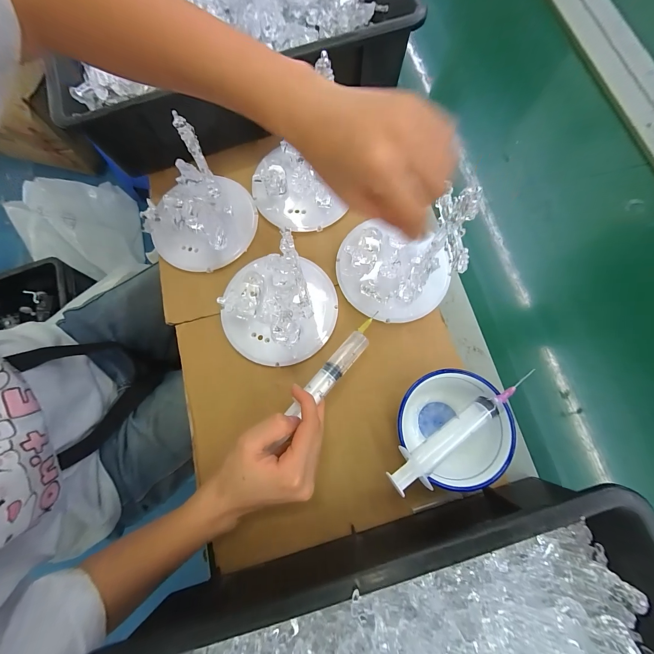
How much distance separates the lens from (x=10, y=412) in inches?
9.74

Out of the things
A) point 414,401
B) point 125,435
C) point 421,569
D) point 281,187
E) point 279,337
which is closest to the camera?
point 421,569

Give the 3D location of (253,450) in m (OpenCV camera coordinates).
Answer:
(-0.058, 0.096, 0.219)

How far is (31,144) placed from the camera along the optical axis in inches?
43.84

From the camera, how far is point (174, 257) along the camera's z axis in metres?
0.344

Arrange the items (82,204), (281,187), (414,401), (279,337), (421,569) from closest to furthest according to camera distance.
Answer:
1. (421,569)
2. (414,401)
3. (279,337)
4. (281,187)
5. (82,204)

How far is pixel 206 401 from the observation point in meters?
0.314

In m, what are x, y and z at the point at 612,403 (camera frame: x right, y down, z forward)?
(0.790, 0.212, 0.777)

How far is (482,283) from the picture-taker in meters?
1.041

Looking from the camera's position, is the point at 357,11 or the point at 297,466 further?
the point at 357,11

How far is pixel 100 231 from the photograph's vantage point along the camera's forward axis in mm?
1025

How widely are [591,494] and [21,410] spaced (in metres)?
0.472

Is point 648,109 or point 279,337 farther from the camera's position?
point 648,109

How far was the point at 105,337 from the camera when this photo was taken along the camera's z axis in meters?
0.421

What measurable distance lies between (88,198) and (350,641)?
146.7 centimetres

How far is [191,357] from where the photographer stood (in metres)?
0.325

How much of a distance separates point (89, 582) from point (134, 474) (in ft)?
0.488

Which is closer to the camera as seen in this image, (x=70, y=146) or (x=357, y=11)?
(x=357, y=11)

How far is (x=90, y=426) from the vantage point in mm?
364

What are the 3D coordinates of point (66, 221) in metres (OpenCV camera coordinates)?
(-0.869, -0.354, 0.938)

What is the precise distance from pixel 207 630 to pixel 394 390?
0.230m

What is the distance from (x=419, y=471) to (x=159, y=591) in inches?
10.39

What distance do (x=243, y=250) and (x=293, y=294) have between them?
87 millimetres
